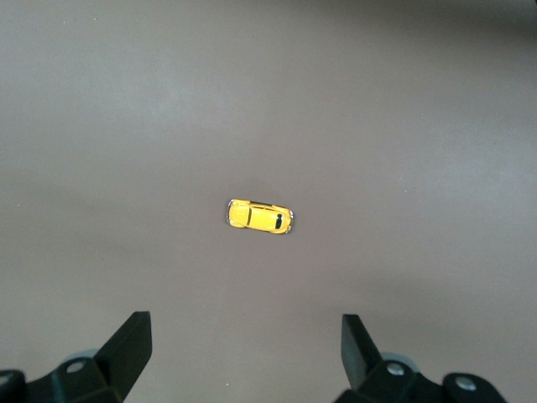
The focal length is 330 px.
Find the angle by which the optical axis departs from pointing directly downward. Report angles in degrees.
7°
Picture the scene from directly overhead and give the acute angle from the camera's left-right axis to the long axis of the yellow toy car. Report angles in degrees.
8°
